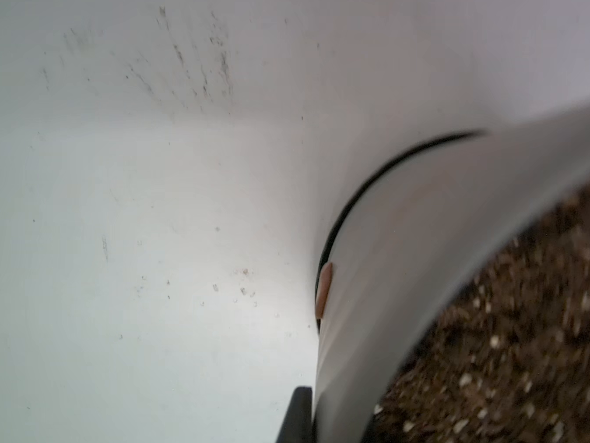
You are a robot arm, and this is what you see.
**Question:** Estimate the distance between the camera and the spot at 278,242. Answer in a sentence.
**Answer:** The spot at 278,242 sits 0.229 m from the camera.

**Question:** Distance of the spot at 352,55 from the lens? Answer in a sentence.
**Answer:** Looking through the camera, the spot at 352,55 is about 0.206 m away.

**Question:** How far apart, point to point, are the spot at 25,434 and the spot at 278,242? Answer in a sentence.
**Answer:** Measured point to point, the spot at 25,434 and the spot at 278,242 are 0.275 m apart.

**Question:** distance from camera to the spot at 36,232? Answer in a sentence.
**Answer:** The estimated depth of the spot at 36,232 from the camera is 0.248 m.

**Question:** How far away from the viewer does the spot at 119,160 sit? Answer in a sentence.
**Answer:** In this image, the depth of the spot at 119,160 is roughly 0.233 m.

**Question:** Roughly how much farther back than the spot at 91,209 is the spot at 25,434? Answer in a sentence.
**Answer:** The offset in depth of the spot at 25,434 relative to the spot at 91,209 is 0.037 m.

